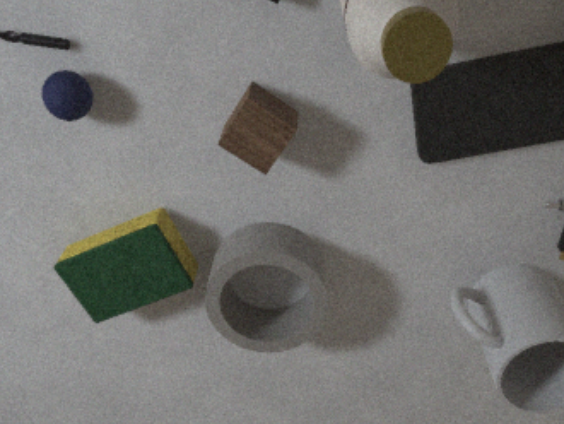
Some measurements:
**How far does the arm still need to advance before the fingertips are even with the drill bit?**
38.8 centimetres

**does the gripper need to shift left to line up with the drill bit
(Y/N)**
Y

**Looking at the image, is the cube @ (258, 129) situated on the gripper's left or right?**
Left

